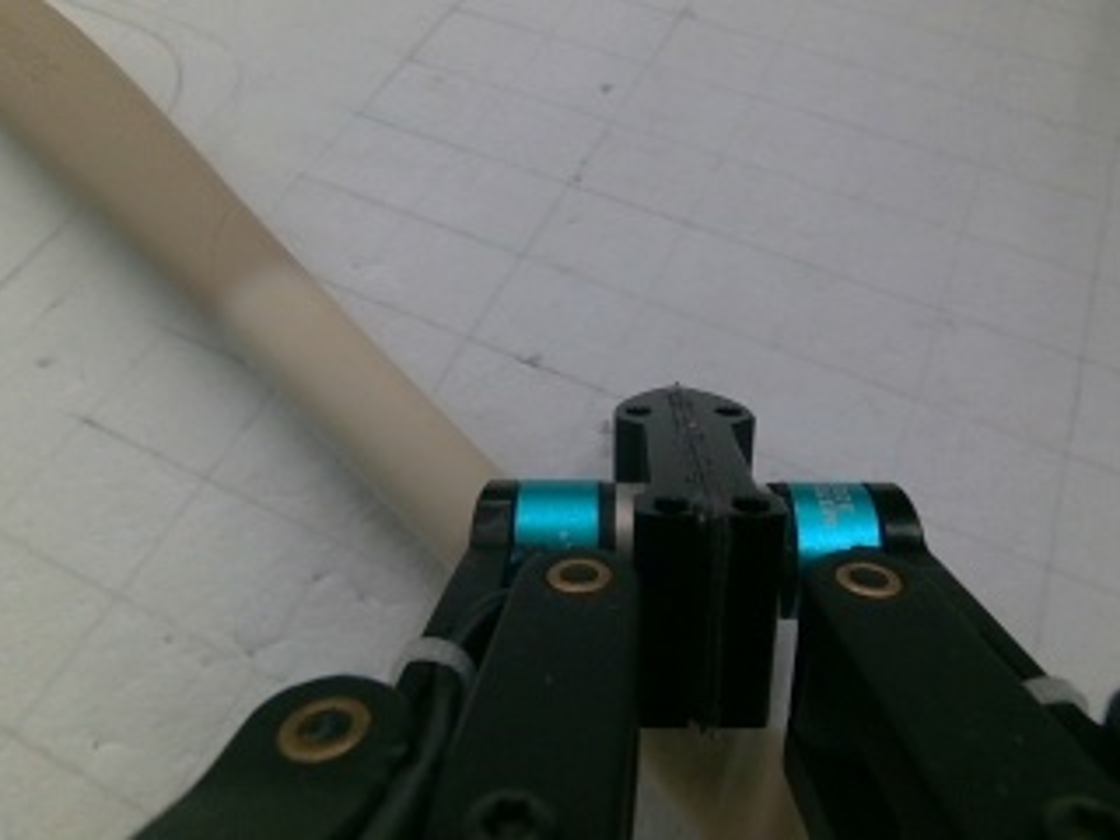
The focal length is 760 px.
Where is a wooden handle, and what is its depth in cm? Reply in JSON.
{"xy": [33, 68], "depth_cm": 13.8}
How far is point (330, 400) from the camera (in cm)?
10.2
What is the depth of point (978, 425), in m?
0.120
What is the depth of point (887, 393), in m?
0.122
